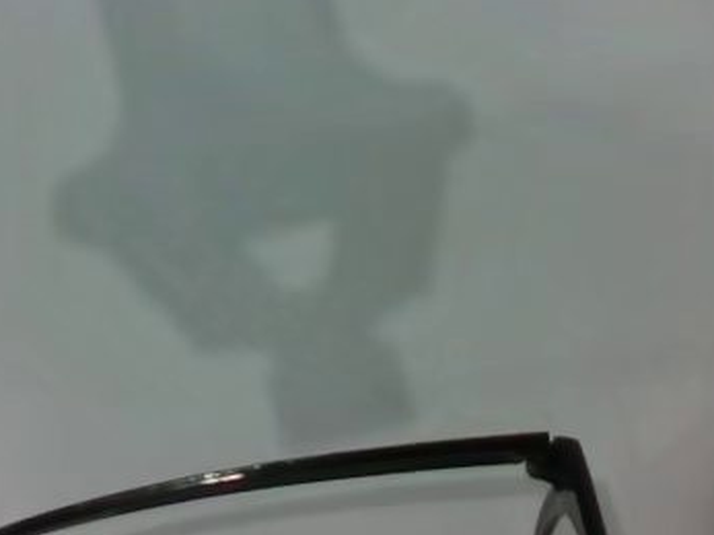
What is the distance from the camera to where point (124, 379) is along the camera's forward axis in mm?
262

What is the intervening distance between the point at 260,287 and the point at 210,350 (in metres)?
0.02

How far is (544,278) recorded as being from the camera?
27.9cm

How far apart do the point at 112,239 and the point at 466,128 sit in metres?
0.09

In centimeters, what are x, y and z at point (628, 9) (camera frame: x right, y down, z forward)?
(6.7, -6.4, 31.0)

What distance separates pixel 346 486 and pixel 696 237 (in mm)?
99

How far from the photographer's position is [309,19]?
0.30 meters

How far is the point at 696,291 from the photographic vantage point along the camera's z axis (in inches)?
11.05

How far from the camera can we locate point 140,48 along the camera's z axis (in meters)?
0.29

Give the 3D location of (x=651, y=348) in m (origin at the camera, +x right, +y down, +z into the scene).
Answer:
(0.063, 0.018, 0.274)

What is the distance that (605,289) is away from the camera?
27.9cm

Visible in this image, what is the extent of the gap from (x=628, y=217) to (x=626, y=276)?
0.049 ft

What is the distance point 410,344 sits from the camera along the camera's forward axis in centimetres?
26.9

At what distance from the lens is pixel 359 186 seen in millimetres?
283

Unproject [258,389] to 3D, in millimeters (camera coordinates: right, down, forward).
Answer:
(-21, 26, 263)

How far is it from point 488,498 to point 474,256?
0.177 feet

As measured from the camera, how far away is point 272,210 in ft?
0.92

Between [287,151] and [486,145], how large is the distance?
4.7 centimetres
